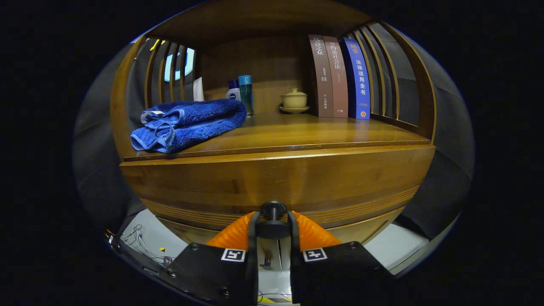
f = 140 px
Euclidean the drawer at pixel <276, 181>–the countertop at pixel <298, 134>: 7 centimetres
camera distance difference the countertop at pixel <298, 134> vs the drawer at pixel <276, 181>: 3 centimetres
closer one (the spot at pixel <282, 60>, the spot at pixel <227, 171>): the spot at pixel <227, 171>
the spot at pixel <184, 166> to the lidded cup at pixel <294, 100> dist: 31 centimetres
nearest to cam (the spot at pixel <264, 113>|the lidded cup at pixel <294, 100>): the lidded cup at pixel <294, 100>
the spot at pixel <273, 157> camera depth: 12 centimetres
